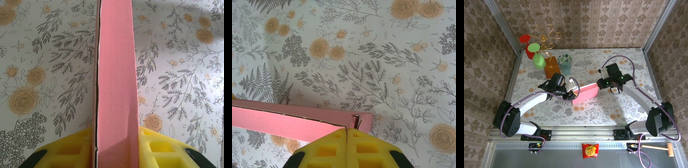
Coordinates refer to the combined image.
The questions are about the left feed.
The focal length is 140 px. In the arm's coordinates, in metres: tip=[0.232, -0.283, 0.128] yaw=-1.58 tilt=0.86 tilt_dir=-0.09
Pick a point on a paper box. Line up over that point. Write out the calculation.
Paper box: at (113, 87)
Where the gripper would land: (115, 134)
Error right in the picture ≈ -0.003 m
Error up in the picture ≈ 0.026 m
Picture right, in the arm's axes = (cos(yaw), sin(yaw)) = (cos(-1.58), sin(-1.58)) = (-0.009, -1.000)
Picture up, in the arm's axes = (-sin(yaw), cos(yaw)) = (1.000, -0.009)
Move = error right · picture right + error up · picture up = -0.003 · (-0.009, -1.000) + 0.026 · (1.000, -0.009) = (0.026, 0.003) m
Target = tip + move = (0.232, -0.283) + (0.026, 0.003) = (0.258, -0.280) m
Distance to move = √(0.026² + 0.003²) = 0.026 m
Already lined up (within 0.02 m)? 0.026 ≥ 0.02, so no
